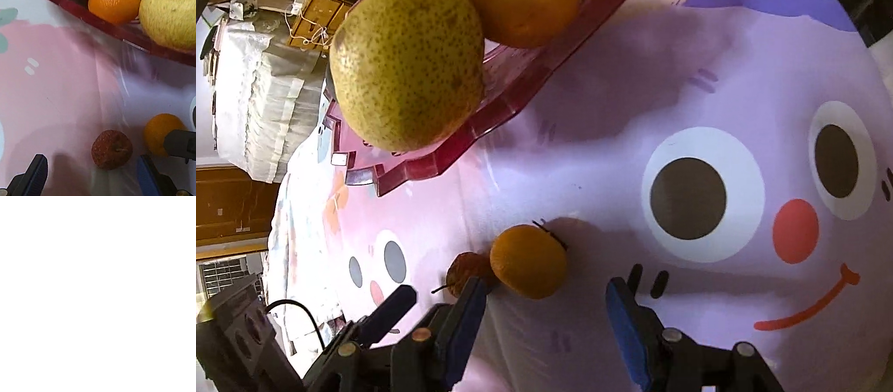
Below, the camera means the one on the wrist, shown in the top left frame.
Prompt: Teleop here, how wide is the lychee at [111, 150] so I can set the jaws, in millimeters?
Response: 33 millimeters.

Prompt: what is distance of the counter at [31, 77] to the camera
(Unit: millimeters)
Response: 152 millimeters.

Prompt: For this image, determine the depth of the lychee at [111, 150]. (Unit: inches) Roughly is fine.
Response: 5 inches.

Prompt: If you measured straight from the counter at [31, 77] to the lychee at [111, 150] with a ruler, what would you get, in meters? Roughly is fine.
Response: 0.09 meters.

